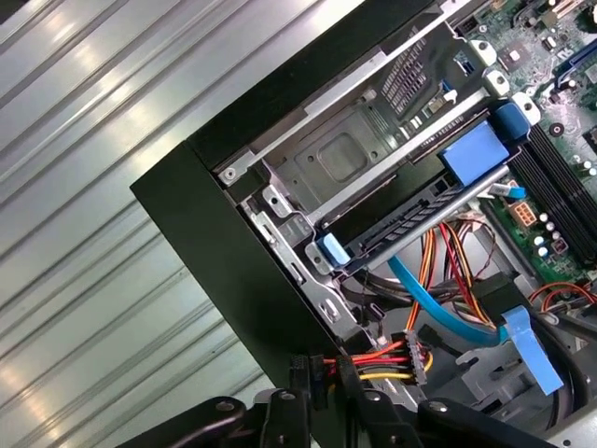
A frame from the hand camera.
The camera depth at the point at (145, 396) is 36cm.
Looking at the black connector at (416, 358) and the point at (127, 137), the one further back is the point at (127, 137).
A straight line from the disk at (402, 226) to the point at (233, 414) would be 12cm long.
The distance from the point at (104, 183) to the black connector at (416, 358) is 32cm.
The disk at (402, 226) sits 19cm from the camera.
The point at (104, 183) sits 35cm from the camera.
